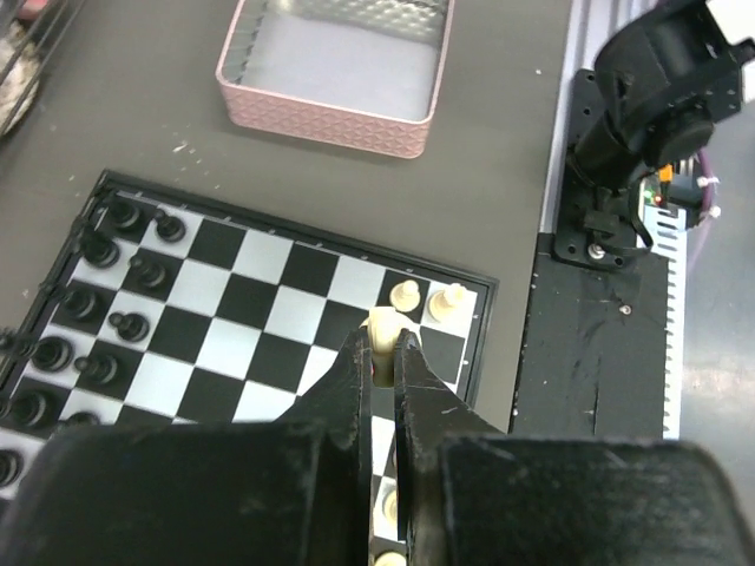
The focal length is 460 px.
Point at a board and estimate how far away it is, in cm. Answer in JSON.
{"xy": [263, 295], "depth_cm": 33.2}
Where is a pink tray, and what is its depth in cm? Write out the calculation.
Position in the image: (332, 71)
Edges: (226, 39), (440, 81)
Size in pixels = √((440 − 226)² + (81 − 39)²) = 218 px
True size ≈ 18.4 cm
Distance from the camera = focal length × true size / size in pixels = 460 × 18.4 / 218 = 38.8 cm
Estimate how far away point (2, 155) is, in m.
0.369
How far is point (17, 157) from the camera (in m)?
0.370
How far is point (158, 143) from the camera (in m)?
0.384
